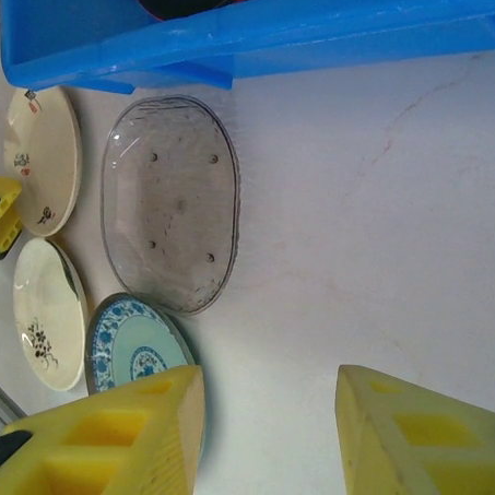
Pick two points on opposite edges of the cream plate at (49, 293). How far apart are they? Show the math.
Actual size ≈ 14.9 cm
Edges: (50, 242), (50, 387)
Apparent size = 387 - 242 = 145 px
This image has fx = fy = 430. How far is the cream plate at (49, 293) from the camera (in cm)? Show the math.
Depth = focal length · actual size / apparent size = 430 · 14.9 / 145 = 44.2 cm
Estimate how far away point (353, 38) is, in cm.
16.3
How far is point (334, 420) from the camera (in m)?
0.240
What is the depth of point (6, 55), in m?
0.242
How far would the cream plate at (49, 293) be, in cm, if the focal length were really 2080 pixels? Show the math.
Depth = focal length · actual size / apparent size = 2080 · 14.9 / 145 = 213.7 cm
